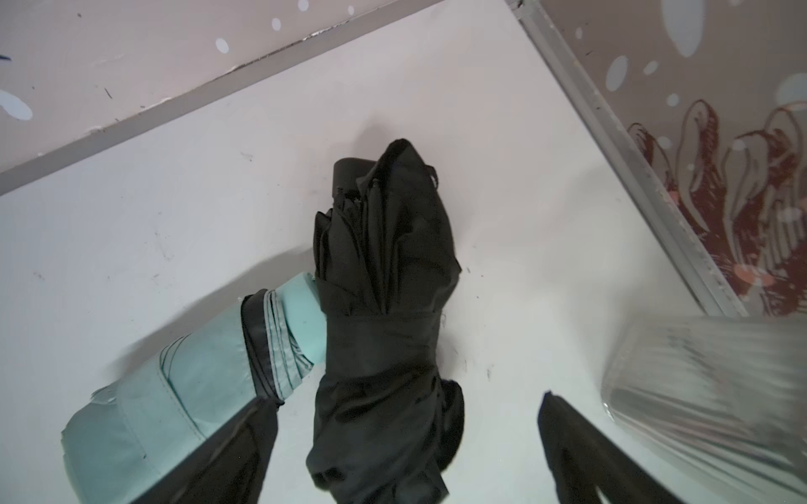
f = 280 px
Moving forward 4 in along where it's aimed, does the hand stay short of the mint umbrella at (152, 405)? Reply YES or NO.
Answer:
NO
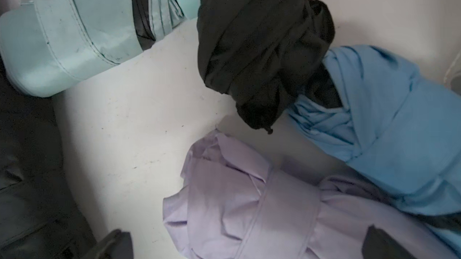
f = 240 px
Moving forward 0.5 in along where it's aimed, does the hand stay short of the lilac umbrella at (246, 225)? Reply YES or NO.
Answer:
YES
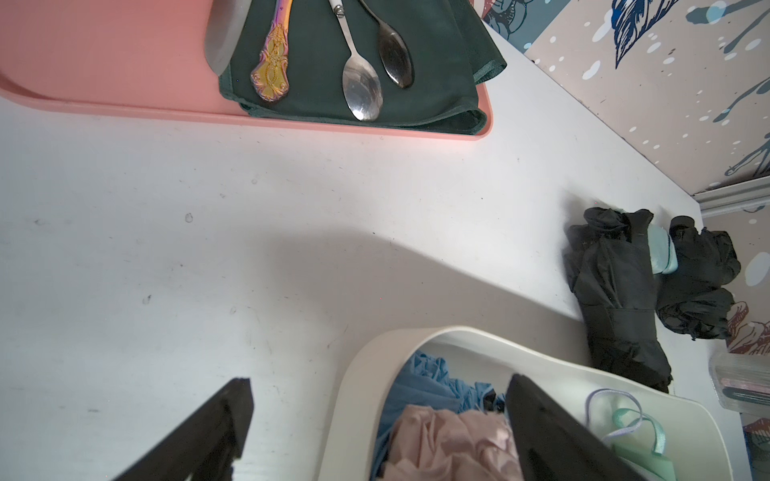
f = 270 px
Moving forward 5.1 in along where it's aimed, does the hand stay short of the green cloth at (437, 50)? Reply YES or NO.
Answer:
YES
